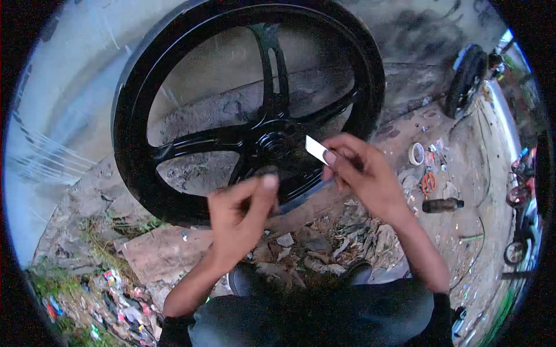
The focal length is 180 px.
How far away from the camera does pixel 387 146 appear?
0.596 meters

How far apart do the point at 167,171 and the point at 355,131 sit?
0.455 metres

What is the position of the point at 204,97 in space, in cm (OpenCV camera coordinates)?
(-14.5, -15.4, 30.8)

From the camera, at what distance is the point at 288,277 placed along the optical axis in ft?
1.734

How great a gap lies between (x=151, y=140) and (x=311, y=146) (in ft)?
1.027

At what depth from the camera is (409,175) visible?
0.614 metres

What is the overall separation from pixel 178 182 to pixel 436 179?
1105 mm

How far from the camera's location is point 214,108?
320 millimetres

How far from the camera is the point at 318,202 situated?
561mm

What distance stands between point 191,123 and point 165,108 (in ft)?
0.226

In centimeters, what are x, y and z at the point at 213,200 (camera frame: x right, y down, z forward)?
(-7.6, 3.0, 19.7)

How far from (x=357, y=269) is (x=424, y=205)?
44.7cm

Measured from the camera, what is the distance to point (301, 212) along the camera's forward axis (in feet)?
1.829

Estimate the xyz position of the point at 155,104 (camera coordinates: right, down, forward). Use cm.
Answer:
(-25.1, -14.4, 27.8)

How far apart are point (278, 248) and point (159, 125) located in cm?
49.6

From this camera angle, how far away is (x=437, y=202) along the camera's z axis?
2.014 ft

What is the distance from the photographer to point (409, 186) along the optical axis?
61.7cm

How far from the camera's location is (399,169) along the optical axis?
2.043ft
